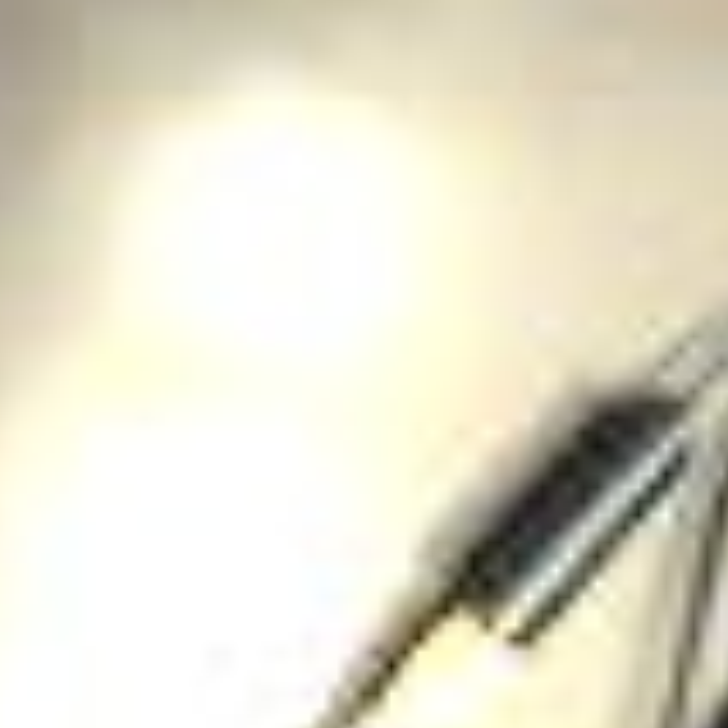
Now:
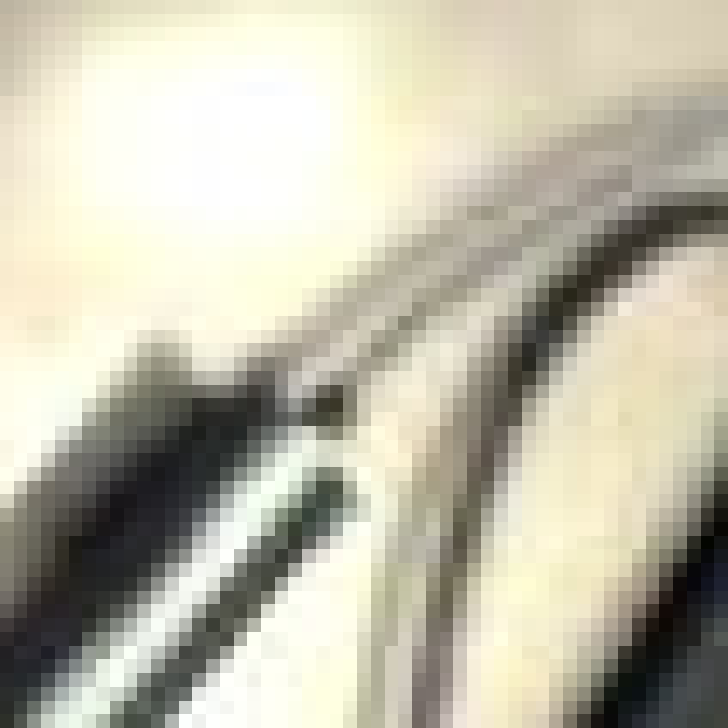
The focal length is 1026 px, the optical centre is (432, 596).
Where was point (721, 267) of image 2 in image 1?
out of view
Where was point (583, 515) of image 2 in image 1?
out of view
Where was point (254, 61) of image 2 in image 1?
[656, 212]
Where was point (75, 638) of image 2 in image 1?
[569, 513]
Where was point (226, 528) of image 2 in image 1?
[647, 463]
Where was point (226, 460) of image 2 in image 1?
[646, 427]
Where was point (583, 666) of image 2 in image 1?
out of view
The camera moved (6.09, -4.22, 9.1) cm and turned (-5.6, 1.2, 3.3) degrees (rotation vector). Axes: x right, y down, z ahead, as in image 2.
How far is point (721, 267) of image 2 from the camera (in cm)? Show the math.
Match in image 1: out of view, so can't triangulate
Estimated depth ≈ 18.4 cm
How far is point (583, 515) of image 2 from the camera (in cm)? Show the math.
Match in image 1: out of view, so can't triangulate
Estimated depth ≈ 18.1 cm
